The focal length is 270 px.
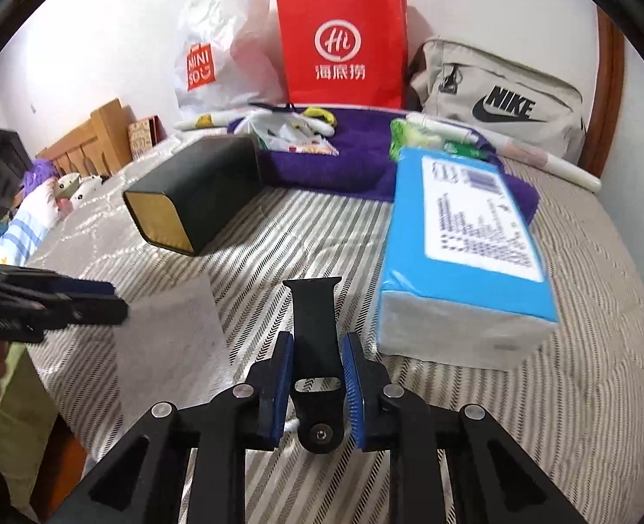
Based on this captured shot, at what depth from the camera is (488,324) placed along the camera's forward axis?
0.317ft

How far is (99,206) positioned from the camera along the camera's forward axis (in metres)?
0.309

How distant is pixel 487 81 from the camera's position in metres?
0.307

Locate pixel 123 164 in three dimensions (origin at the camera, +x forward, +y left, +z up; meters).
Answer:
(0.762, 0.746, 0.379)

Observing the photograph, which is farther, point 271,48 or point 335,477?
point 271,48

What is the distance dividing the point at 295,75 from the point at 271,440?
22.19 inches

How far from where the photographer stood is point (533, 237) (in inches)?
8.17

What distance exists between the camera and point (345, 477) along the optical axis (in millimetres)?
97

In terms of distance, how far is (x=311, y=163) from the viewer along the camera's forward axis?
0.244 meters

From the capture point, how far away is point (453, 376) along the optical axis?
4.98 inches

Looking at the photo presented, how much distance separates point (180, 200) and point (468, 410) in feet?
0.672

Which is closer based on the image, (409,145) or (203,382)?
(203,382)

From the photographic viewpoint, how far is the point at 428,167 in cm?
17.1

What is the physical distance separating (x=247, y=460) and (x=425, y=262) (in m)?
0.127

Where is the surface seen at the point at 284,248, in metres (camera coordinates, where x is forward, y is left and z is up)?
(0.208, 0.029, 0.011)

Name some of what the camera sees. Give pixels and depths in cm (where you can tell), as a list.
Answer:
- blue tissue pack (465,254): 11.0 cm
- black watch strap (315,324): 13.2 cm
- bed (531,411)
- beige Nike bag (500,101): 31.1 cm
- purple towel (356,158): 23.2 cm
- red paper bag (341,49): 37.0 cm

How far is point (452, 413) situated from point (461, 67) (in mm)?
499

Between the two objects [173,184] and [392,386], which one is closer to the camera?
[392,386]
